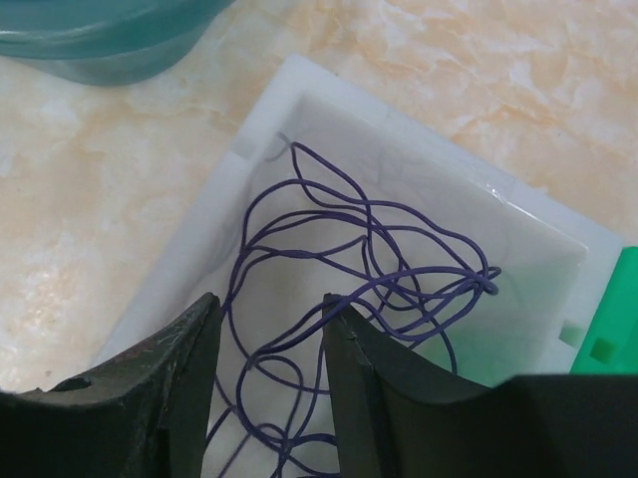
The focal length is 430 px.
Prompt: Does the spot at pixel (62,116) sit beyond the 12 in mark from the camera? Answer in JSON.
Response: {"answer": false}

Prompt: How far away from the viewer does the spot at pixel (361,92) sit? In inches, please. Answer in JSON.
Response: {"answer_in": 5.3}

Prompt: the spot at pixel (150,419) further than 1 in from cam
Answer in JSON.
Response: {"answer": true}

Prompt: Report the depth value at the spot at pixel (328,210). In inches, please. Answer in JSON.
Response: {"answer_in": 8.0}

